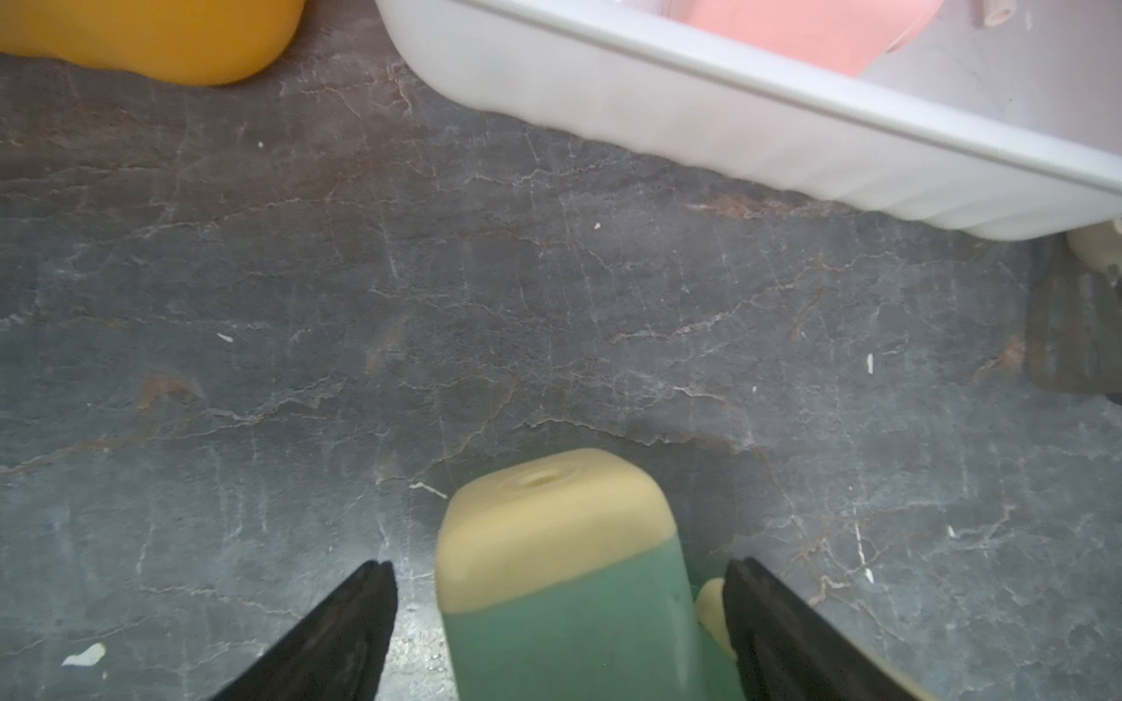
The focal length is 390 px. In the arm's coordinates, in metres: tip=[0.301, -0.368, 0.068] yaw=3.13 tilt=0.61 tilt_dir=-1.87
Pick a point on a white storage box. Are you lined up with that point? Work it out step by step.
White storage box: pixel (995, 159)
Going straight down, the gripper lands at: (556, 575)
Error right in the picture ≈ 0.140 m
Error up in the picture ≈ 0.111 m
Picture right, in the arm's axes = (cos(yaw), sin(yaw)) = (cos(3.13), sin(3.13)) = (-1.000, 0.012)
Picture up, in the arm's axes = (-sin(yaw), cos(yaw)) = (-0.012, -1.000)
Move = error right × picture right + error up × picture up = 0.140 × (-1.000, 0.012) + 0.111 × (-0.012, -1.000) = (-0.141, -0.109) m
Target = tip + move = (0.301, -0.368) + (-0.141, -0.109) = (0.160, -0.477) m
Length of the move = √((-0.141)² + (-0.109)²) = 0.178 m
Lined up (within 0.02 m)? 0.178 ≥ 0.02, so no
